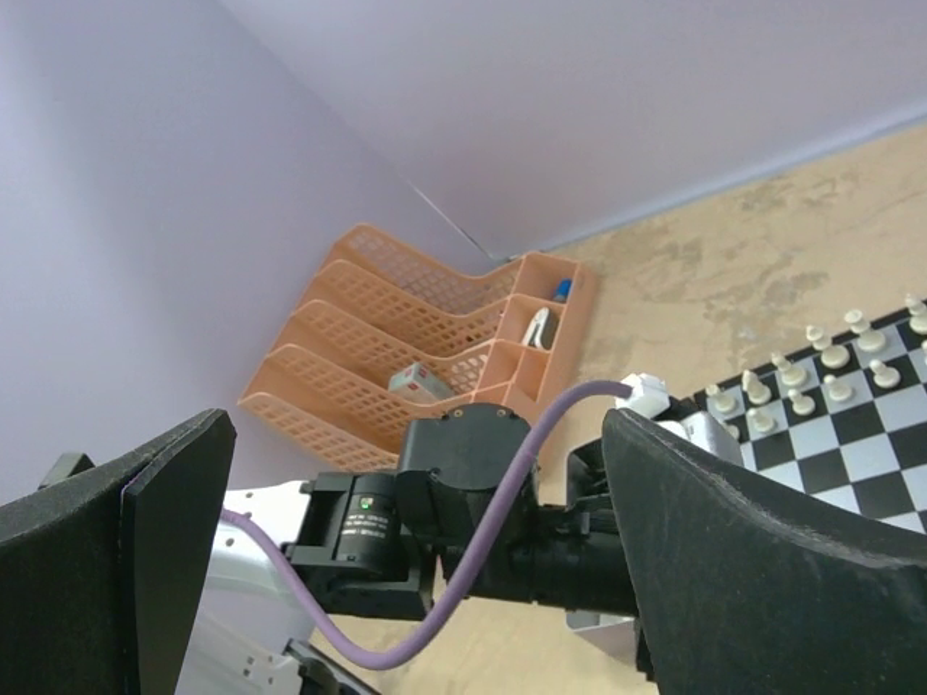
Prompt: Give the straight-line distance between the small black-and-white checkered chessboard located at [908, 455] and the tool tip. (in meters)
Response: approx 0.438 m

